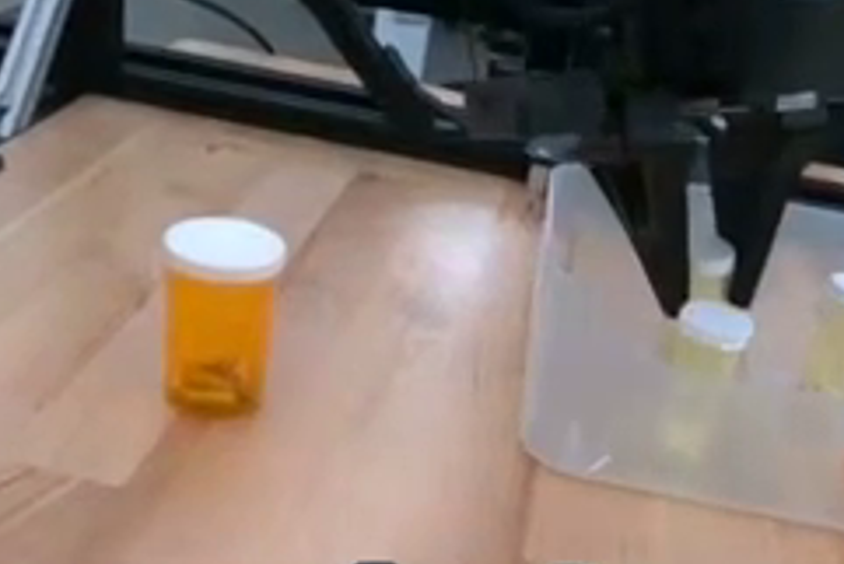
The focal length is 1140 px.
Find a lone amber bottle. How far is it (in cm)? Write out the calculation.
Location: (225, 313)
Endpoints: (225, 218), (225, 415)
Span in pixels = 415 − 218 = 197 px
Physical span ≈ 7.5 cm
Depth = focal length × physical span ÷ span in pixels = 1140 × 7.5 ÷ 197 = 43.4 cm
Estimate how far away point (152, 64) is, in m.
0.77
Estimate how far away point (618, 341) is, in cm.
40.1
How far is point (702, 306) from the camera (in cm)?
42.7
